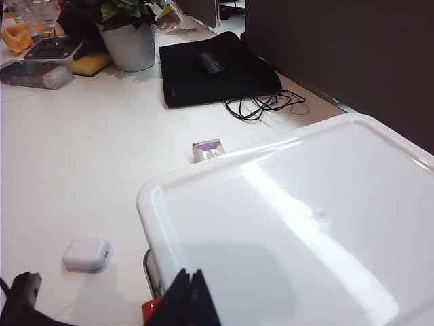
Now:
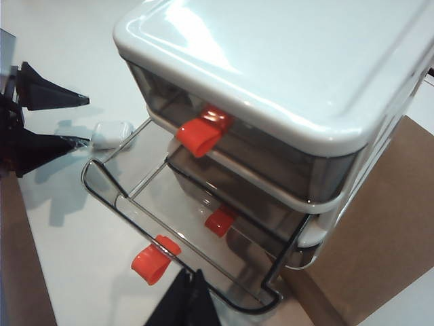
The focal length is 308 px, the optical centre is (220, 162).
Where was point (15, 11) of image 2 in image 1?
[32, 106]
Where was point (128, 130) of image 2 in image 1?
[104, 249]
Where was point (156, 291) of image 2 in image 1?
out of view
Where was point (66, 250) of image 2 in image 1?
out of view
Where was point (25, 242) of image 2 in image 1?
out of view
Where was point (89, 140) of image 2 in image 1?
[64, 254]
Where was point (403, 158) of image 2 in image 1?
out of view
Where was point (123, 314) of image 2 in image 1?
out of view
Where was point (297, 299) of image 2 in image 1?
out of view
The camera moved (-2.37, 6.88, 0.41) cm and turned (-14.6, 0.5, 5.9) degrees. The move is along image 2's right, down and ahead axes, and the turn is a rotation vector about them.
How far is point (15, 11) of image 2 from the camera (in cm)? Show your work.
Same point in image 1: (32, 106)
Lens distortion: small
With the camera's turn undone = (32, 106) rotated by (14.6, -0.5, -5.9) degrees = (4, 41)
Disparity in y = 41 - 11 = 30 px
Pixels from centre = 41 - 162 = -121 px
Depth = (focal length × move down - pixels from centre × move ahead) / disparity = (308 × 6.88 - (-121) × 0.41) / 30 = (2119.04 - (-49.61)) / 30 = 2168.65 / 30 = 72.3 cm
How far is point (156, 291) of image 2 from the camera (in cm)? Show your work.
Same point in image 1: out of view, so can't triangulate
Depth by eye ≈ 32.6 cm
